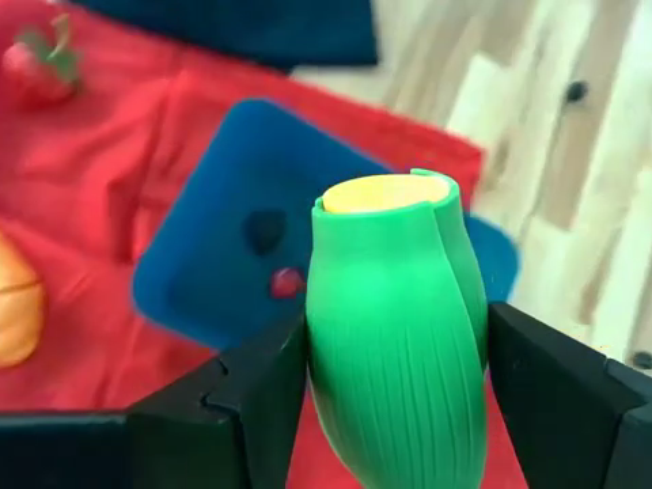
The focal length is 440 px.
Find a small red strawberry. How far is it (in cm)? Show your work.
Pixel: (40, 67)
Endpoints: (32, 30), (48, 105)
Span in the image = √((48 − 32)² + (105 − 30)²) = 77 px
Real span ≈ 4.0 cm
Distance from the camera = focal length × real span / span in the image = 440 × 4.0 / 77 = 22.9 cm
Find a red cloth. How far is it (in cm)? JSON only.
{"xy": [67, 174], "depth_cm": 25.9}
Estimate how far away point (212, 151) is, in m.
0.225
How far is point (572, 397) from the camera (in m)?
0.070
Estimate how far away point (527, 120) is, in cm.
36.4
